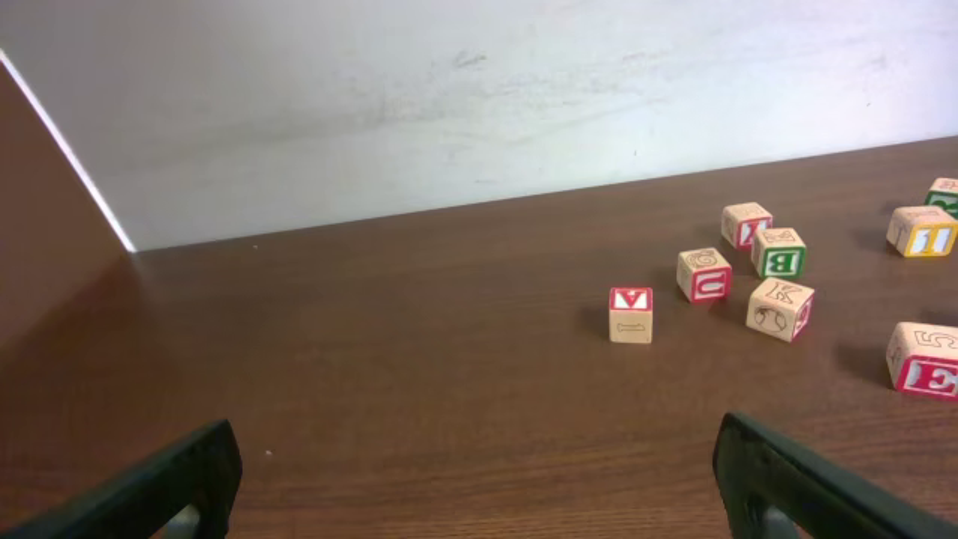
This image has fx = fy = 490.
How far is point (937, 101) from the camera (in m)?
0.557
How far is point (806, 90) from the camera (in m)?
0.557
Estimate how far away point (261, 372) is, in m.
0.408
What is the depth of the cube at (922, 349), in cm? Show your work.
True size ≈ 4.1 cm
Edge pixels: (922, 324), (922, 394)
Apparent size = 394 − 324 = 70 px
Distance = focal length × true size / apparent size = 490 × 4.1 / 70 = 28.7 cm
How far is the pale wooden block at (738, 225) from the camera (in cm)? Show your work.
True size ≈ 4.0 cm
Edge pixels: (726, 239), (758, 206)
Apparent size = √((758 − 726)² + (239 − 206)²) = 46 px
Distance = focal length × true size / apparent size = 490 × 4.0 / 46 = 42.6 cm
